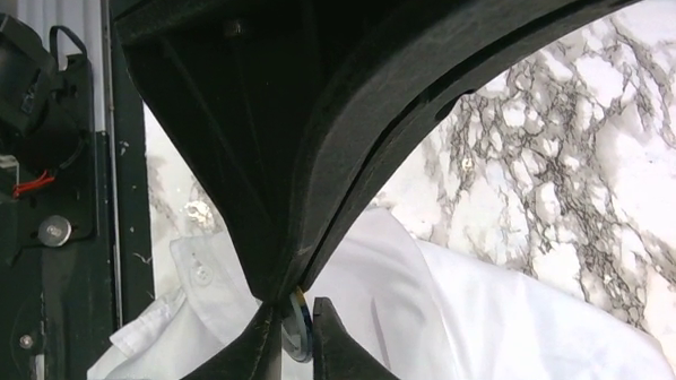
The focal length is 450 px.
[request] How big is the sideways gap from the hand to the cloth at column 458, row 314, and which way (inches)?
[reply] 4.6 inches right
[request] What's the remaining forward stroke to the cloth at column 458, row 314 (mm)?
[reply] approximately 102 millimetres
